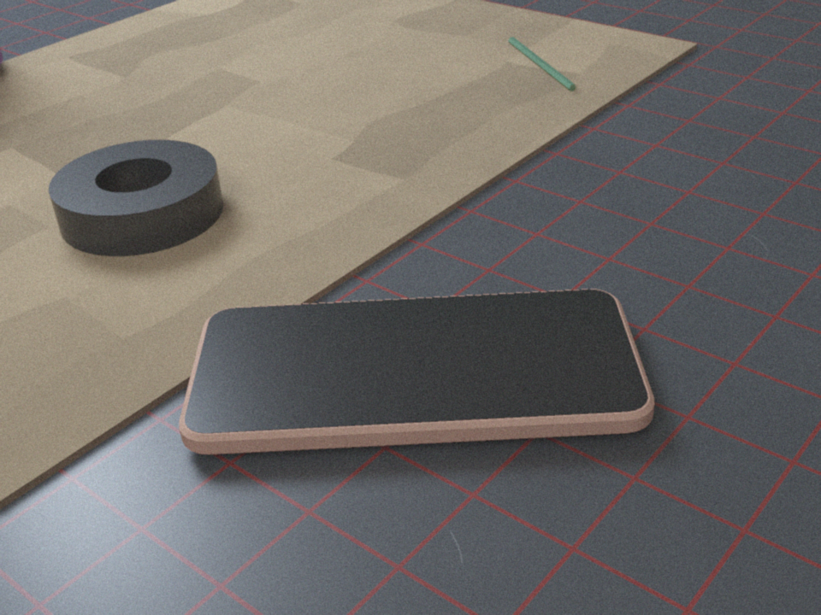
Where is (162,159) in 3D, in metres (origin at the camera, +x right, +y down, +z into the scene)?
(-0.107, -0.064, 0.431)

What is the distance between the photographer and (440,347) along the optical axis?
32.8cm

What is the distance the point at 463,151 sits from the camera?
0.47 m

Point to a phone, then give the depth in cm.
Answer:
[415,372], 31.7 cm

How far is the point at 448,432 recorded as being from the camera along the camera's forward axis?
297 mm

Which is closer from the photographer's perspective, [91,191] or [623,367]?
[623,367]

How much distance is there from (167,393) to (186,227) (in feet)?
0.33

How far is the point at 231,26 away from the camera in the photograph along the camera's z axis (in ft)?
2.07

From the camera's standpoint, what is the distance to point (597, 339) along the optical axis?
1.073ft

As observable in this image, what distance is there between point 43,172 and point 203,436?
22.9 cm

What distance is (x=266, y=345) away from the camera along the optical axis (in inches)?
13.11

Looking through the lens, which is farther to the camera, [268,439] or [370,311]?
[370,311]

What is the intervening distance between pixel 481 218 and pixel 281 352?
0.416ft

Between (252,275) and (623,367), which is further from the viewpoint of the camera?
(252,275)

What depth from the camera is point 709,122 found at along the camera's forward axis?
0.49 meters

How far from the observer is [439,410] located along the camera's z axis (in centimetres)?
30.1

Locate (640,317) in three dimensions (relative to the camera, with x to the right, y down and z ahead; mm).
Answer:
(82, 4, 355)

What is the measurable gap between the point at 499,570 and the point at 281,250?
181 mm
